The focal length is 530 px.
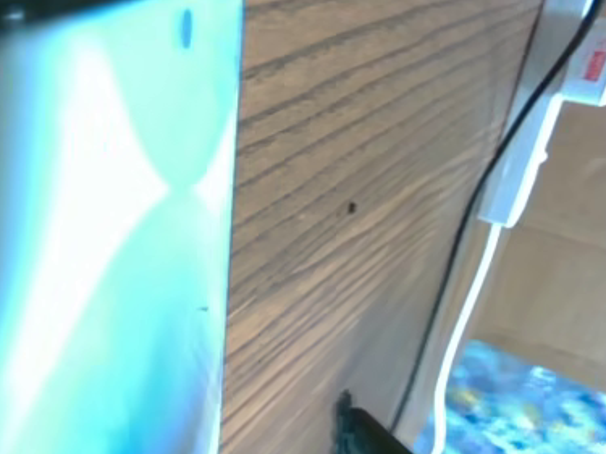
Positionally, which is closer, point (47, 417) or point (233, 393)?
point (47, 417)

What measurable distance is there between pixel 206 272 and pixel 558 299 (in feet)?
2.776

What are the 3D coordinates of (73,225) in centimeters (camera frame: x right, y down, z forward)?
(-2.8, 0.0, 6.0)

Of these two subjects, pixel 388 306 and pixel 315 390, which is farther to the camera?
pixel 388 306

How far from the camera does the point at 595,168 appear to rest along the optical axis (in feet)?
2.476

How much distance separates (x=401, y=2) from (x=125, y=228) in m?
0.112

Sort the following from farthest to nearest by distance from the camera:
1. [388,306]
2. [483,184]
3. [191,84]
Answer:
[483,184], [388,306], [191,84]

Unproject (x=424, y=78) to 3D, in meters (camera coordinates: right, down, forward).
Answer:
(0.041, -0.051, 0.189)

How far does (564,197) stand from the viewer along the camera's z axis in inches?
30.84

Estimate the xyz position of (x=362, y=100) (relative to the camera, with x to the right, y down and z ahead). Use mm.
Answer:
(16, -34, 148)

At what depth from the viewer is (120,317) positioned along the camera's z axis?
2.87 inches

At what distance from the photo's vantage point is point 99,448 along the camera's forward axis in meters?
0.076

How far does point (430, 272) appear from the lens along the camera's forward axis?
0.334 meters

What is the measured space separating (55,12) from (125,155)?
20 mm

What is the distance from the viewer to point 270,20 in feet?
0.319

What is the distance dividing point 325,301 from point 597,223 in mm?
719

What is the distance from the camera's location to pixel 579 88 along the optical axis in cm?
35.2

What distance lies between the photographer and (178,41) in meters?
0.072

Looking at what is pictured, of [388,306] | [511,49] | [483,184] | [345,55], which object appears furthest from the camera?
[483,184]

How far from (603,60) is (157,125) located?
343 mm

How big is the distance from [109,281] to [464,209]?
32.4 centimetres

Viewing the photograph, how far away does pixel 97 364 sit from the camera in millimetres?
70

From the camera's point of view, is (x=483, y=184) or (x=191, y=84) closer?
(x=191, y=84)
